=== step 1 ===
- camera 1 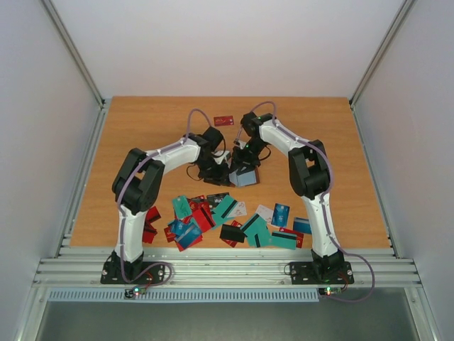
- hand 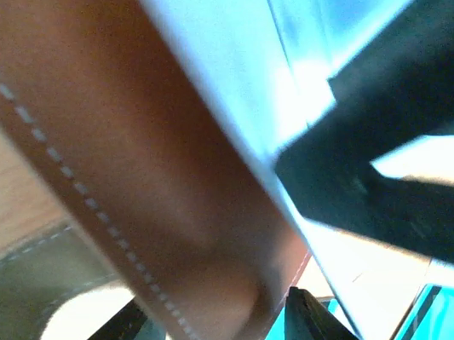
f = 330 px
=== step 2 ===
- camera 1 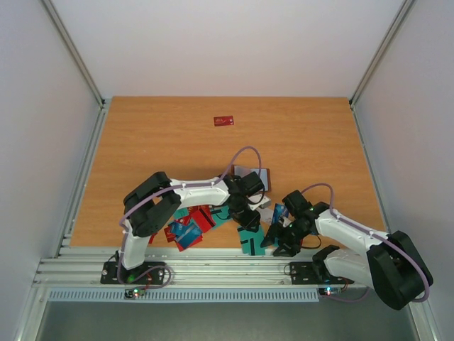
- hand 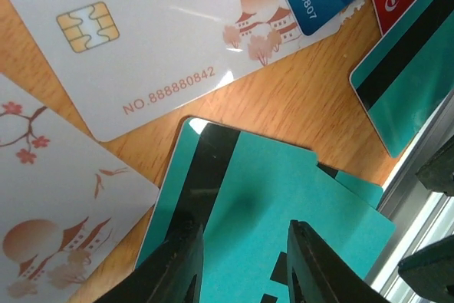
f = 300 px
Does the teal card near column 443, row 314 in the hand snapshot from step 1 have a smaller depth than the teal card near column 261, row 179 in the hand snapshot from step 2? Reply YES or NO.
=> NO
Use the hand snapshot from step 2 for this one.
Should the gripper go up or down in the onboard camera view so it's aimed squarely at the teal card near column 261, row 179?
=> up
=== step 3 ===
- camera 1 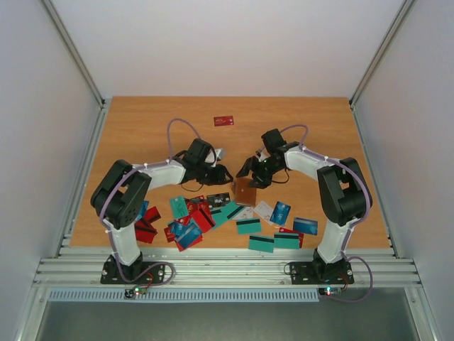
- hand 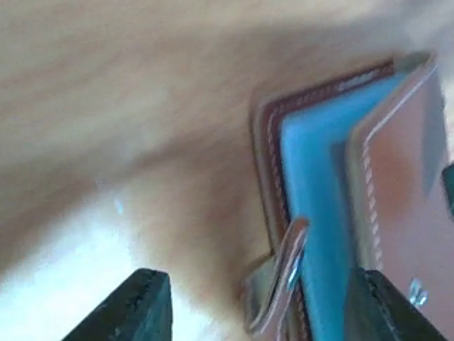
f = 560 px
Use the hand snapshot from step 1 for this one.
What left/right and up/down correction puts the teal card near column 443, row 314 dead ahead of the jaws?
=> right 0.145 m, down 0.100 m
